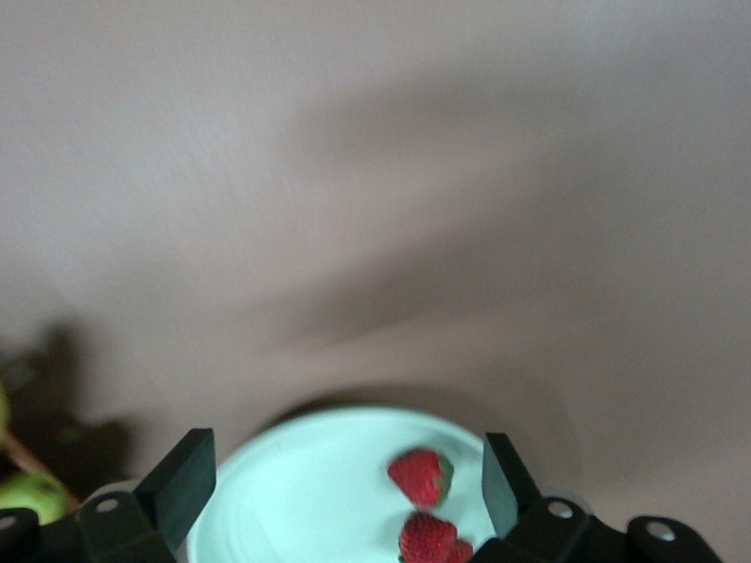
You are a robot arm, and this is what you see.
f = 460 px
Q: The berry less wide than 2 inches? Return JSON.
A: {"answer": true}
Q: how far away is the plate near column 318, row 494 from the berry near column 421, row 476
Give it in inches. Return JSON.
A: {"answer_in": 3}
